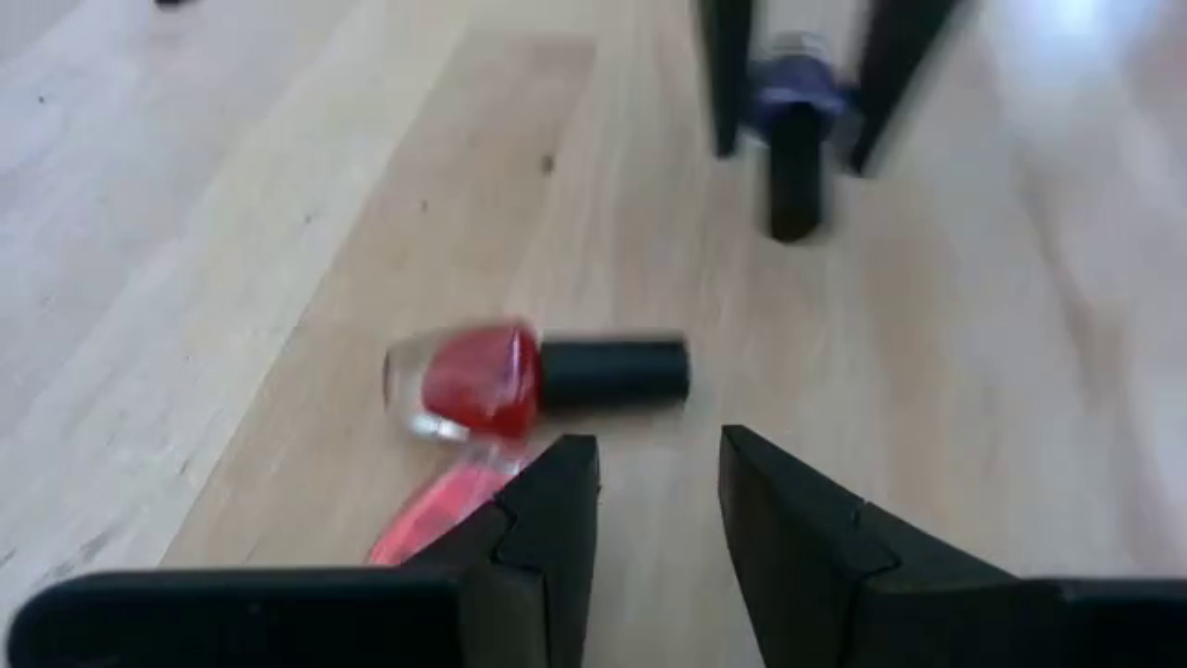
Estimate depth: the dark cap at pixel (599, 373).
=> 128 mm
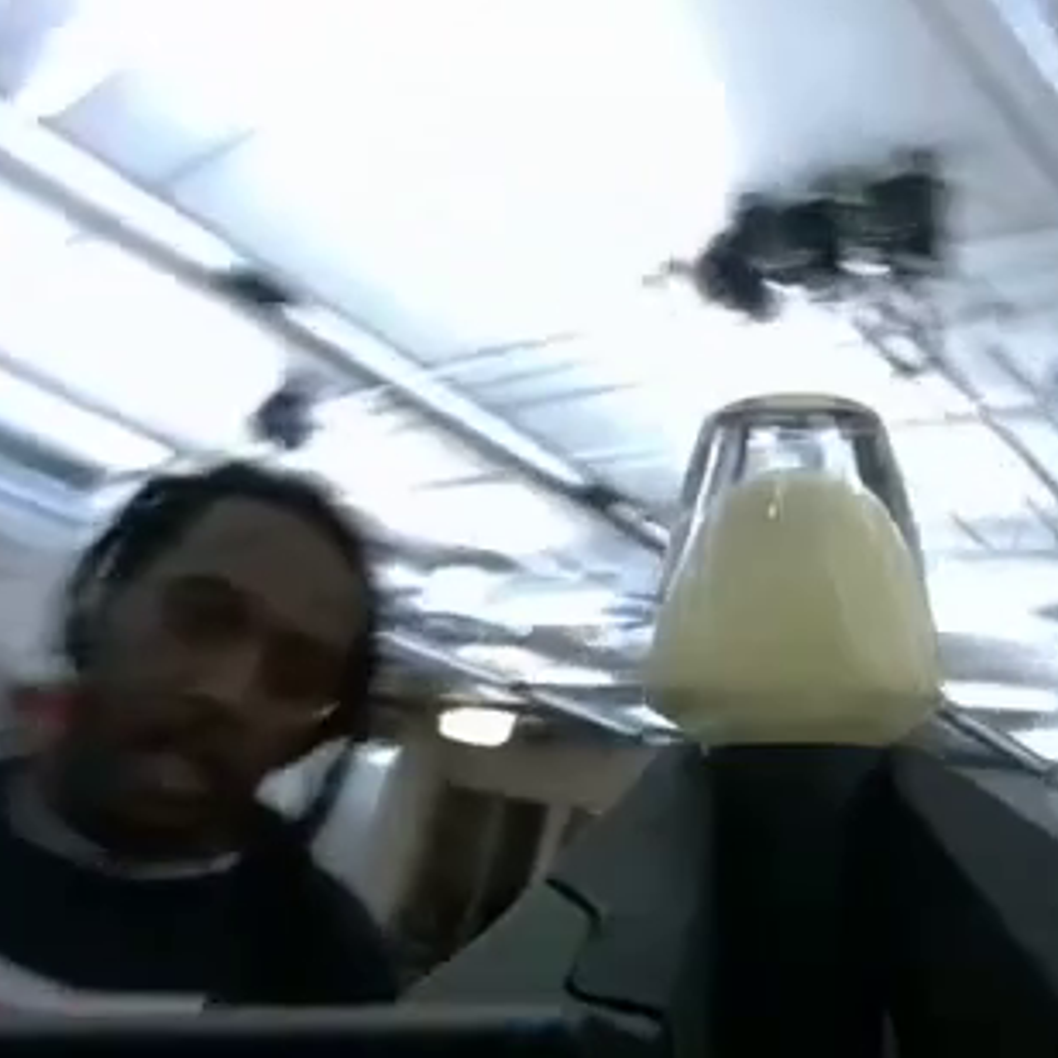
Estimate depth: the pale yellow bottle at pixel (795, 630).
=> 91 mm
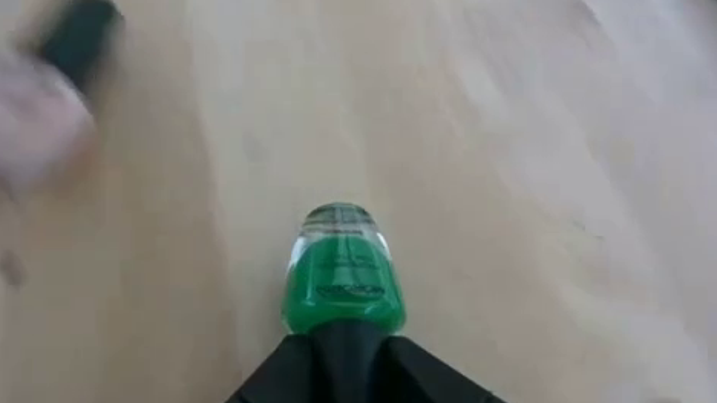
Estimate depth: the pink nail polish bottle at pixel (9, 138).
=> 107 mm
